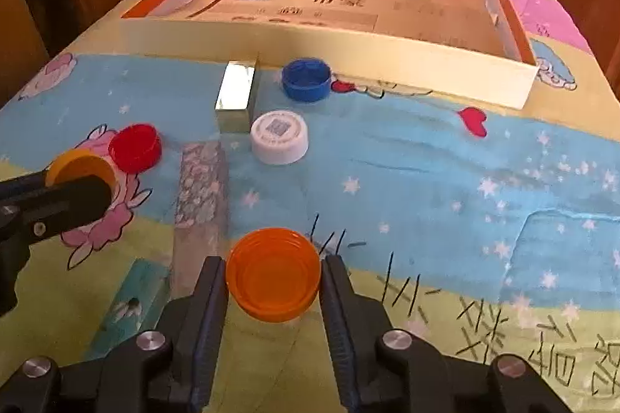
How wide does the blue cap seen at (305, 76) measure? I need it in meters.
About 0.03 meters.

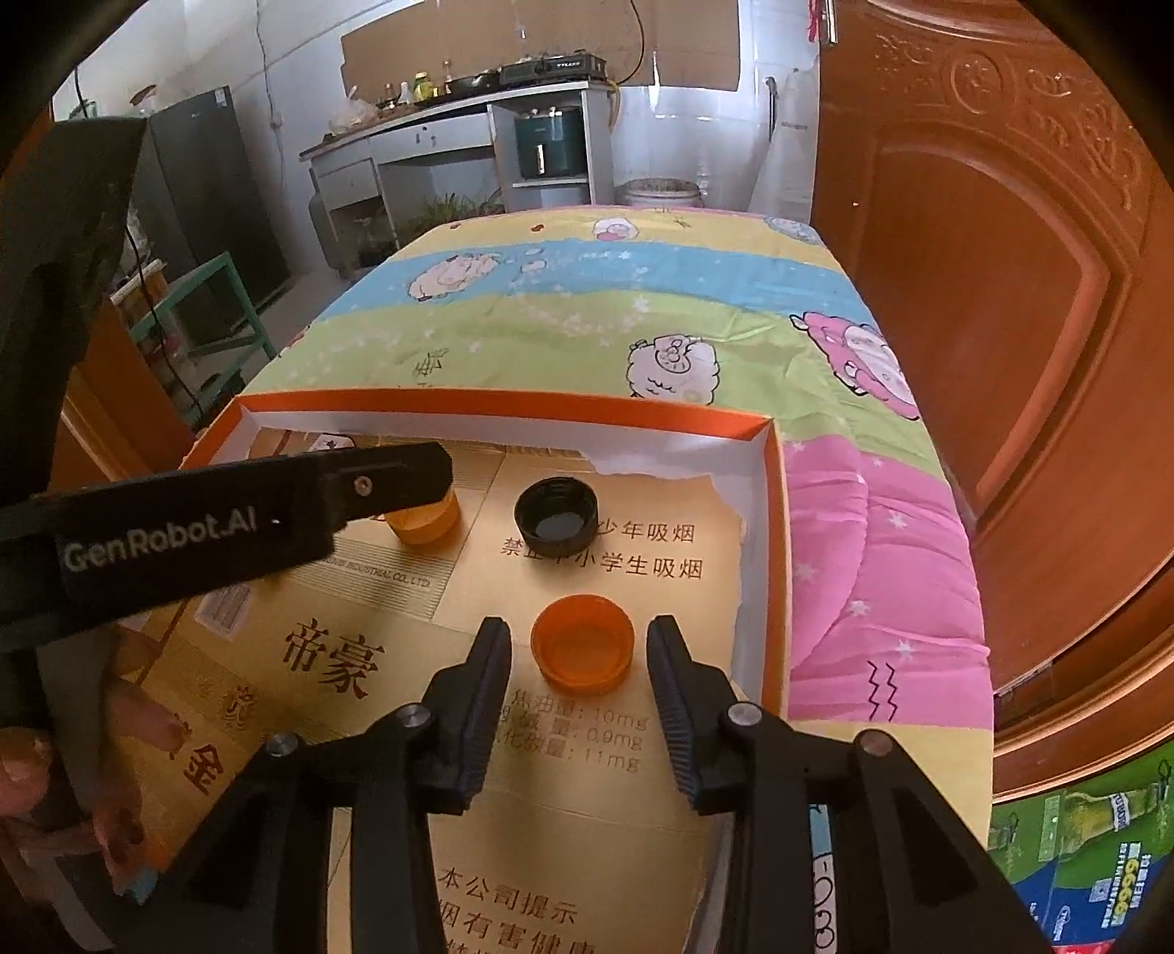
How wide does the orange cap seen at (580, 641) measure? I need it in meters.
About 0.03 meters.

